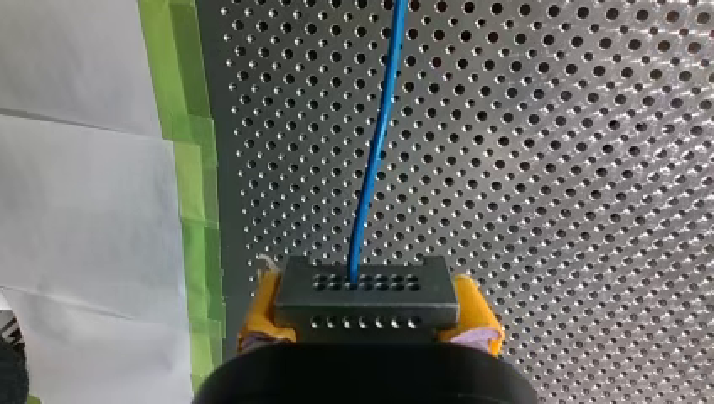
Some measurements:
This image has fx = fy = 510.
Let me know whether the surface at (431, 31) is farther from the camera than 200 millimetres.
Yes
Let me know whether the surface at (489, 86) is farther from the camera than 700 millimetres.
No
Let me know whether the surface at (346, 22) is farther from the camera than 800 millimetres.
No
